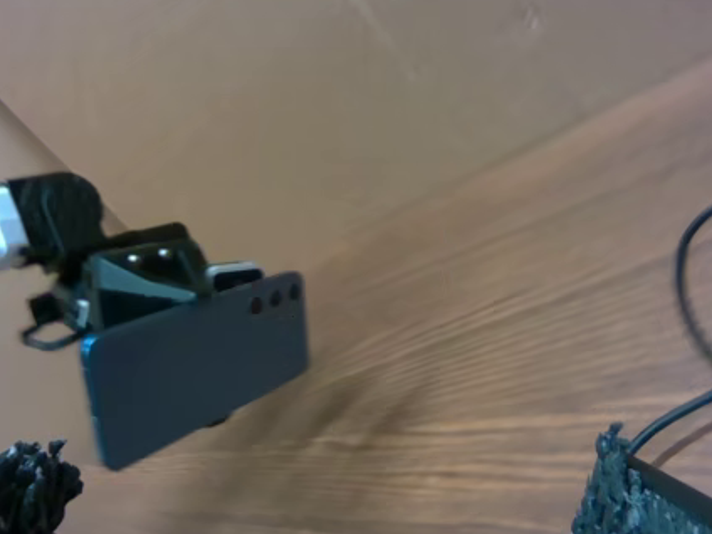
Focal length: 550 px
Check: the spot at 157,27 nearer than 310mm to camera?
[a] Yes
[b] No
[b] No
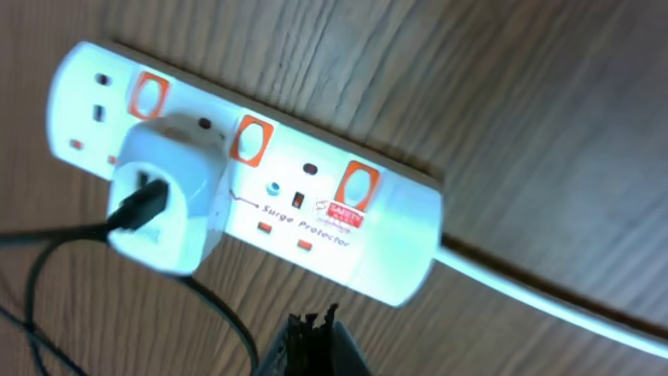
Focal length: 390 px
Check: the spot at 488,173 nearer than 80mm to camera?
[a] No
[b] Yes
[a] No
